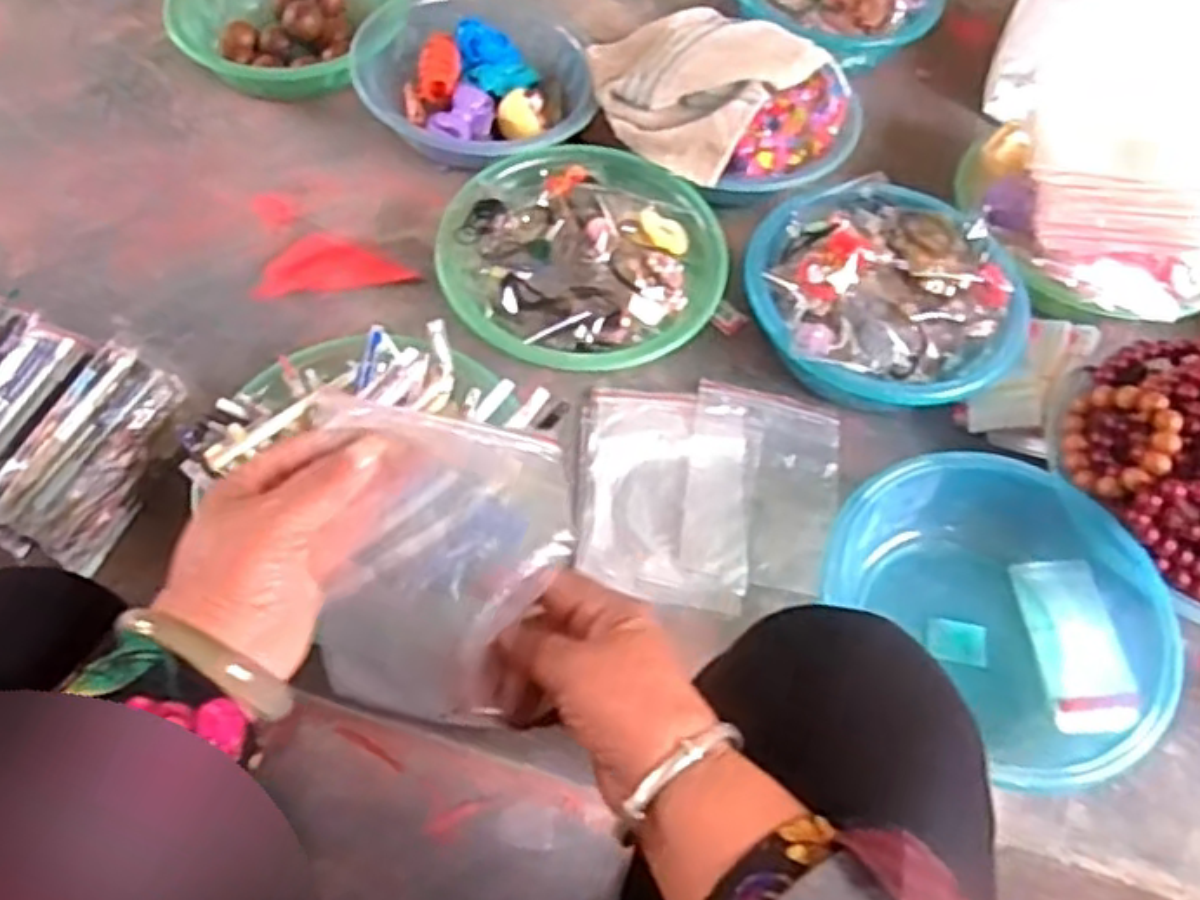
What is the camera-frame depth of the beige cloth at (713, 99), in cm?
92.3
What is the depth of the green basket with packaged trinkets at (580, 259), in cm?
84.4
